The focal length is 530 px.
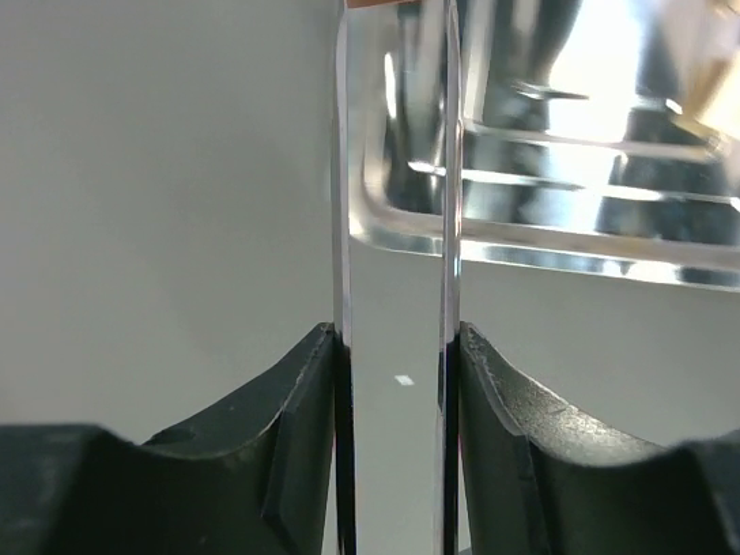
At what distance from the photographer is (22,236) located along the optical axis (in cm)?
30.9

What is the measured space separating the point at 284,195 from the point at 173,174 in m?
0.062

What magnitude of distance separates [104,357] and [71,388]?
0.032 meters

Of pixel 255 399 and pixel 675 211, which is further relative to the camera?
pixel 675 211

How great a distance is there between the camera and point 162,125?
0.284 meters

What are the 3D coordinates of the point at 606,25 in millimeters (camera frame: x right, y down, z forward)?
(114, -122, 247)

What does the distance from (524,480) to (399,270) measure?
0.229 m

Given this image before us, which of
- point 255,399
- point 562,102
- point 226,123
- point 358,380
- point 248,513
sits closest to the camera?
point 248,513

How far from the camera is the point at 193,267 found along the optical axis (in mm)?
303

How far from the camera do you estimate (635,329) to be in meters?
0.285

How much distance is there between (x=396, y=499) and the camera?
12.94 inches

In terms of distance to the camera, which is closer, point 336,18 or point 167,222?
point 336,18

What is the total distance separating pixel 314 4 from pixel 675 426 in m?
0.302

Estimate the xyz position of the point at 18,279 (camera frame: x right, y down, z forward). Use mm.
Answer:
(-205, 1, 316)

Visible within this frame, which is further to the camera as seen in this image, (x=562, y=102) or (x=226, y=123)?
(x=226, y=123)

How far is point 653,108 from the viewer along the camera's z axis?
0.254 meters

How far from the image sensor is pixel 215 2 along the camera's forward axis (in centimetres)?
26.5

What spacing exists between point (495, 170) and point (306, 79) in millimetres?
107

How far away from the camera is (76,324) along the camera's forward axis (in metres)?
0.320

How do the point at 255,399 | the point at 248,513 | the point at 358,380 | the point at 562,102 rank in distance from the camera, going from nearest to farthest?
the point at 248,513 < the point at 255,399 < the point at 562,102 < the point at 358,380

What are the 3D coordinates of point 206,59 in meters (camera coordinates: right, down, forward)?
(-0.084, -0.112, 0.273)

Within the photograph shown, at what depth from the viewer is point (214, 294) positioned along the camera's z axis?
0.306 m

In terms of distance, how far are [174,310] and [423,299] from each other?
0.470 feet
